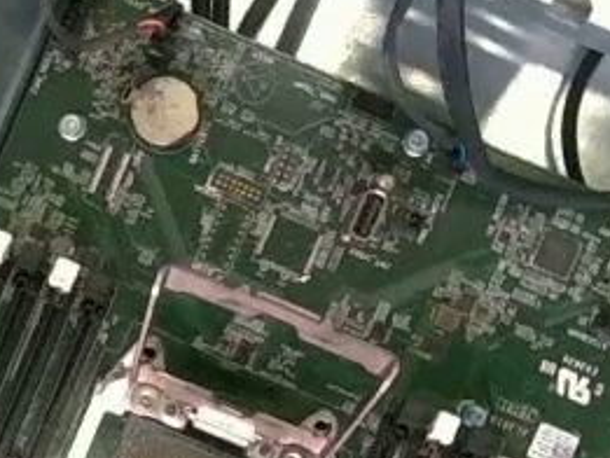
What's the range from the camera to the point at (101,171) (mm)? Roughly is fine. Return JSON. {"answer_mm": 275}
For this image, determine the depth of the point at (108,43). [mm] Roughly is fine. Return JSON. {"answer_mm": 266}
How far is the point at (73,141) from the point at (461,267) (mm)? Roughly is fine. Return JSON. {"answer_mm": 122}
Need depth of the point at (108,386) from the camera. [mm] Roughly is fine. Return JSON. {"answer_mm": 269}
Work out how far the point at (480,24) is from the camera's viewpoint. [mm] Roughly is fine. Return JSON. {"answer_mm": 303}
